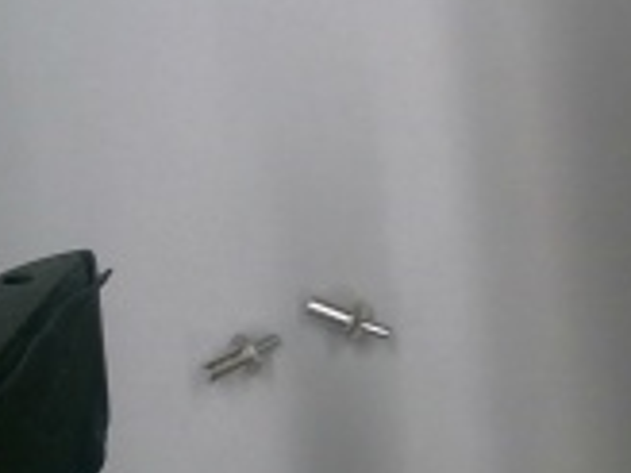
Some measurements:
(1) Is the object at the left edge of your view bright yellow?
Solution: No, the object at the left edge is dark, close to black.
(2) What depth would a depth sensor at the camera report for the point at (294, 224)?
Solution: I'd say 0.172 m.
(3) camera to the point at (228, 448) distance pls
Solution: I'd estimate 0.170 m.
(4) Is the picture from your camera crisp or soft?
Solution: It is soft and slightly blurry, with little fine detail.
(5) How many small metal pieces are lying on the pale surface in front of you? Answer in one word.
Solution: Two
